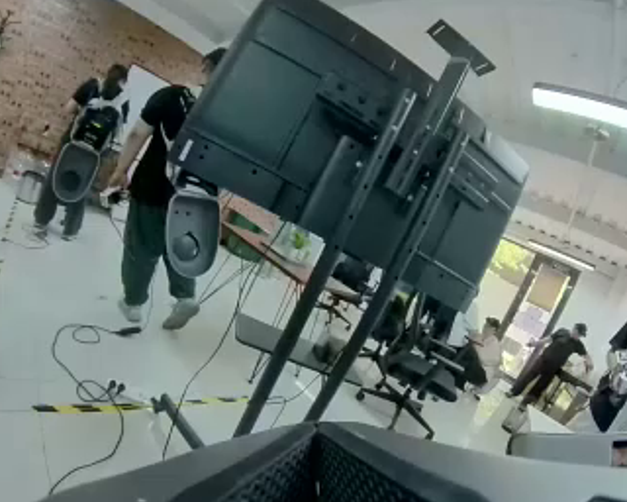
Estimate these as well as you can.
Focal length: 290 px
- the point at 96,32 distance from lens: 2.43 meters
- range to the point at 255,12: 0.78 meters
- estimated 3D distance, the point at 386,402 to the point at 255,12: 2.64 meters
